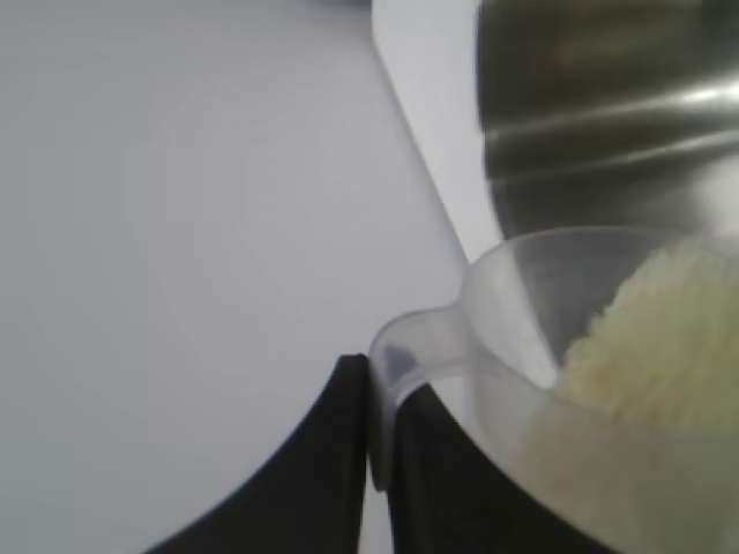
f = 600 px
Give me the range from the camera to point (125, 27).
(1) 14.3 cm (2) 46.4 cm (3) 25.8 cm (4) 83.4 cm
2

Tell me if point (239, 407) is farther away than point (328, 35).
(1) No (2) Yes
1

From this vantage point, how far off is point (114, 111)?
(1) 44.1 cm (2) 88.7 cm (3) 10.9 cm (4) 21.9 cm
1

Find the distance between point (278, 169) and the camera.
(1) 76.6 cm (2) 48.0 cm (3) 30.1 cm (4) 18.9 cm
2

Give the depth of point (229, 259) relative to the camera.
(1) 45.7 cm (2) 151.6 cm (3) 83.3 cm
1

